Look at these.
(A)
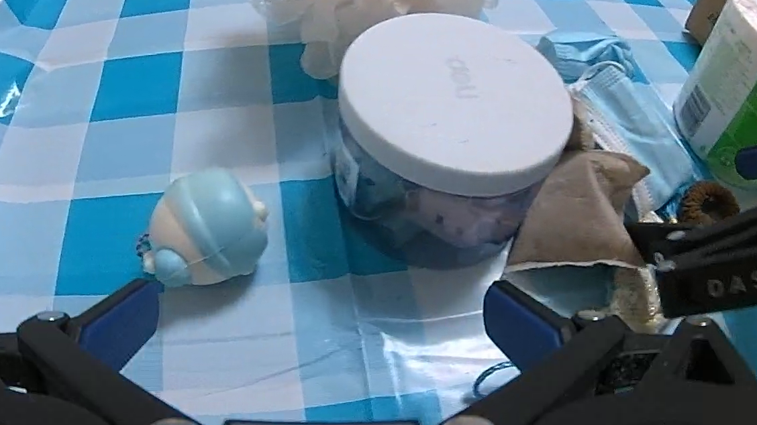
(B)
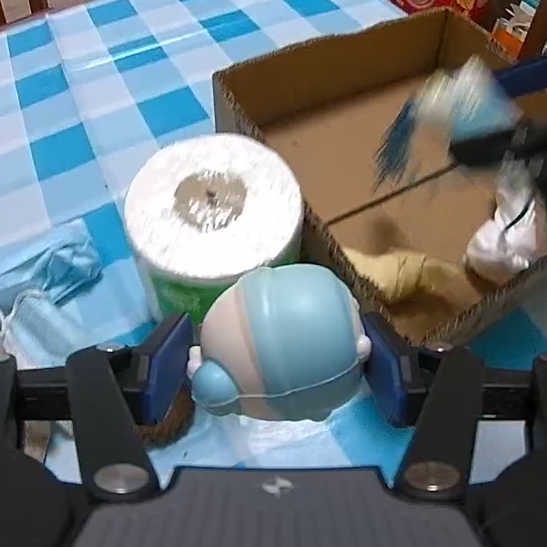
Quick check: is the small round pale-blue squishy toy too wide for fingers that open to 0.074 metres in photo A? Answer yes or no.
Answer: no
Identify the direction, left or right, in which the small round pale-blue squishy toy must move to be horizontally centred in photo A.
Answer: right
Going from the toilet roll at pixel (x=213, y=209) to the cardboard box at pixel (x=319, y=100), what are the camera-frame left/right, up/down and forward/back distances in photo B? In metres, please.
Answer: right by 0.071 metres / up by 0.091 metres / forward by 0.182 metres
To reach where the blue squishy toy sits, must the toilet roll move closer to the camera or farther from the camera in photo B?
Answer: closer
